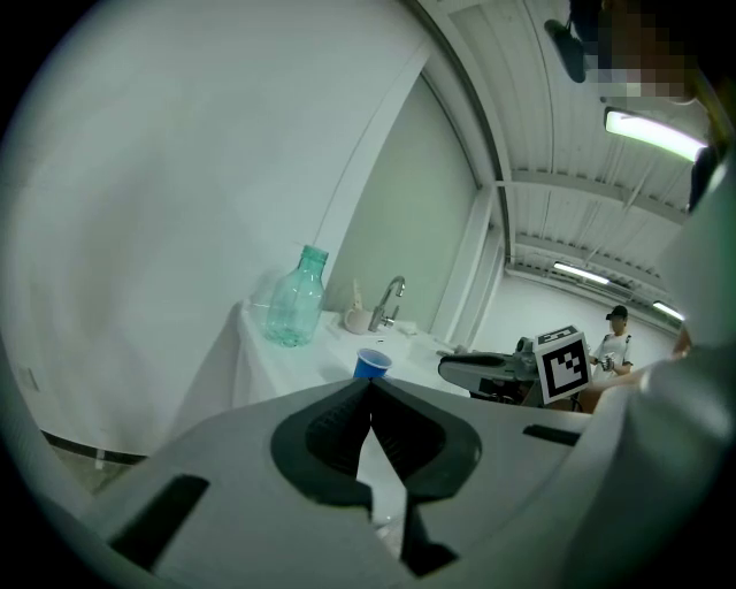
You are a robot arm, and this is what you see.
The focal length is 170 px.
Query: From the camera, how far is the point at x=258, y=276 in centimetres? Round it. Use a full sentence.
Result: From the viewpoint of this photo, the point at x=258, y=276 is 43 centimetres away.
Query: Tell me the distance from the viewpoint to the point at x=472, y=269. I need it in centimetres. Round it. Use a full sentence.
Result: Measured from the camera, the point at x=472, y=269 is 176 centimetres away.
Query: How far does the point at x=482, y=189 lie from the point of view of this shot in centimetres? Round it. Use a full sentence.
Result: The point at x=482, y=189 appears at a camera distance of 174 centimetres.
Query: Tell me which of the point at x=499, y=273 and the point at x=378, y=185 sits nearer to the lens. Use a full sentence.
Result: Of the point at x=499, y=273 and the point at x=378, y=185, the shallower in depth is the point at x=378, y=185.
